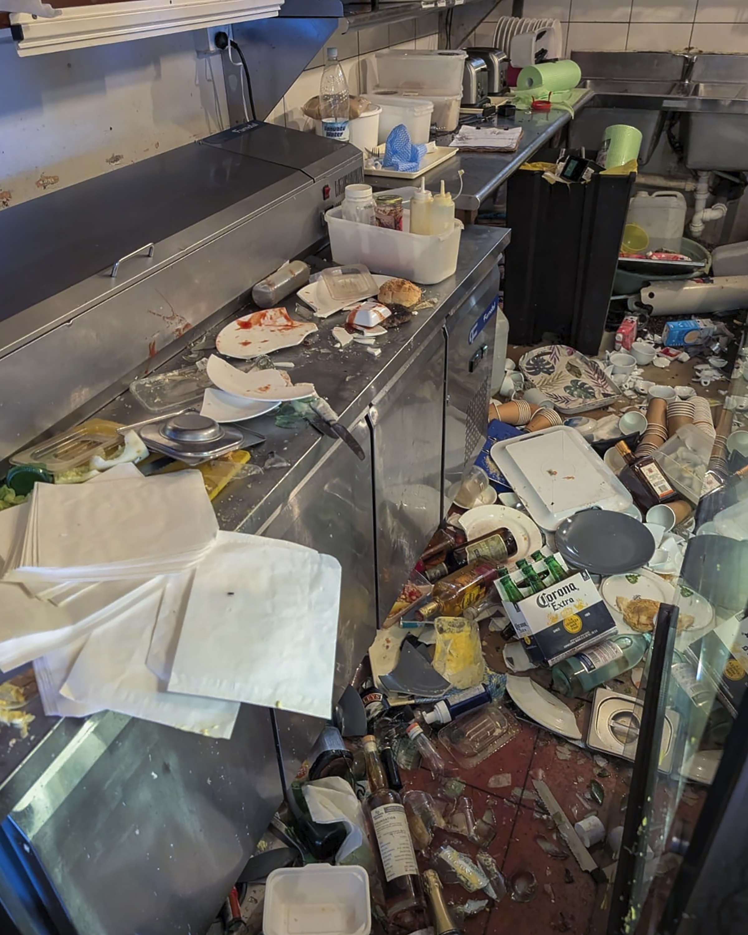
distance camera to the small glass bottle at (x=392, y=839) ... 62.3 inches
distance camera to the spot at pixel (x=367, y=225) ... 71.2 inches
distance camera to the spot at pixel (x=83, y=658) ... 44.2 inches
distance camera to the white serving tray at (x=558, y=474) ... 91.3 inches
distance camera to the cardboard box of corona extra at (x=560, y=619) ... 74.9 inches
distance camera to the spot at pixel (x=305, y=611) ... 48.3 inches
